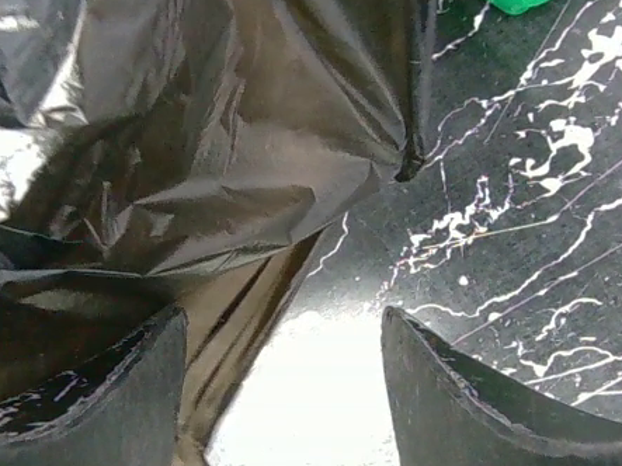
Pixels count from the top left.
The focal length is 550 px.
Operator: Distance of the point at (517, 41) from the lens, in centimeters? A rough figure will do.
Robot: 33 centimeters from the camera.
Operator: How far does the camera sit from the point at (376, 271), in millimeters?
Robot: About 344 millimeters from the camera.
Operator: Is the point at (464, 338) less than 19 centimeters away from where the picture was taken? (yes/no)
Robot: No
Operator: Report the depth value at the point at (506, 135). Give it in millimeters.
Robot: The point at (506, 135) sits about 327 millimeters away.
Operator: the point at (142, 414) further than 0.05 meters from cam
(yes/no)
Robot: Yes
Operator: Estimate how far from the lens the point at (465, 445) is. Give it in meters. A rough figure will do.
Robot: About 0.08 meters from the camera.
